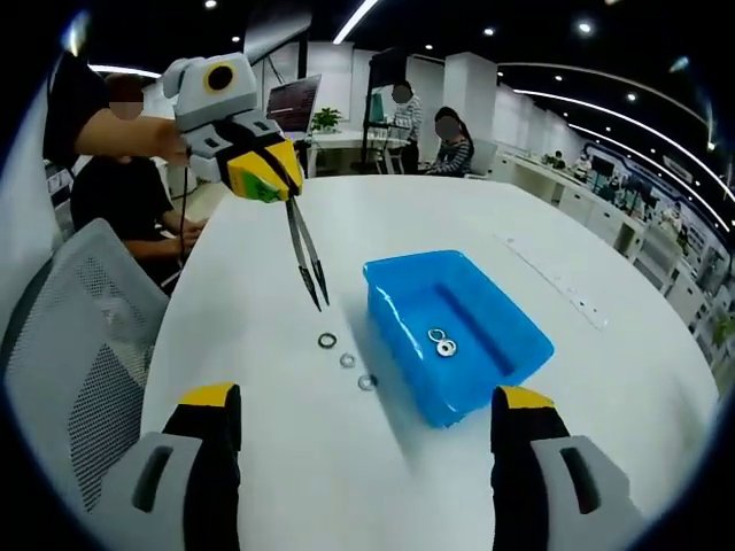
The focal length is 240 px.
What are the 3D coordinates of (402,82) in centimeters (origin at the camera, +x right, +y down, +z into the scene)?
(24.4, -145.9, 133.0)

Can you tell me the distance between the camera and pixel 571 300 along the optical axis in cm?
29.6

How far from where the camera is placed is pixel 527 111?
354.6cm

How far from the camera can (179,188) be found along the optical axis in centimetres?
278.4

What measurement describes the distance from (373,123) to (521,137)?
14.654ft

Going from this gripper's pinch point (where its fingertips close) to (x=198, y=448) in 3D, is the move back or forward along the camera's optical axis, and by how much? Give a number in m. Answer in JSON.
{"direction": "back", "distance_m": 0.075}

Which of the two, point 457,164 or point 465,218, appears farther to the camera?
point 457,164

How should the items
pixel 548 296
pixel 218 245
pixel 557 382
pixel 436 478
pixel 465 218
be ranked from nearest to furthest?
pixel 436 478 < pixel 557 382 < pixel 548 296 < pixel 218 245 < pixel 465 218

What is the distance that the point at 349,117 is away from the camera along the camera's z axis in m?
3.734

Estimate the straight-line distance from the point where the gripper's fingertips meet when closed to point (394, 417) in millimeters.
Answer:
67

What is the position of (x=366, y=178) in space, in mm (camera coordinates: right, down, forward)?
(-8, -323, 721)

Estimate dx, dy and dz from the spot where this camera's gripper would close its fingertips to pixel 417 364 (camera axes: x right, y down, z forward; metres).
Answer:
(0.032, 0.000, 0.044)

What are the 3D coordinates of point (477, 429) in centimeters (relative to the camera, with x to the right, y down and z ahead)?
(8.9, 12.3, 15.8)

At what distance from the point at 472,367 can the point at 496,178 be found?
327.9 centimetres

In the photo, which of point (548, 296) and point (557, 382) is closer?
point (557, 382)

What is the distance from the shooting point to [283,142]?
14.9cm

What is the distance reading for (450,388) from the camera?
0.190 meters

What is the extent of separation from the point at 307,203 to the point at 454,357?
448 mm

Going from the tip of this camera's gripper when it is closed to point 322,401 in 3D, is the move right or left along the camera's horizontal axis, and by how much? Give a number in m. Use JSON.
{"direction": "left", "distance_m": 0.042}

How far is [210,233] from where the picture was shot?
39.8cm

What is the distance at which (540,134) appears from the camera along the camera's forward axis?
387.9 cm

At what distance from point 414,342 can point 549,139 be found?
6.804 m

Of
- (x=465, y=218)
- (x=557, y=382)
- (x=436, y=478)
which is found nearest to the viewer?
(x=436, y=478)

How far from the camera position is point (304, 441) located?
0.148 meters

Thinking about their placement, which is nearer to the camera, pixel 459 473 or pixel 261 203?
pixel 459 473

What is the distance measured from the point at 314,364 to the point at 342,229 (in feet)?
0.888

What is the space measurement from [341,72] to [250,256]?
4644 mm
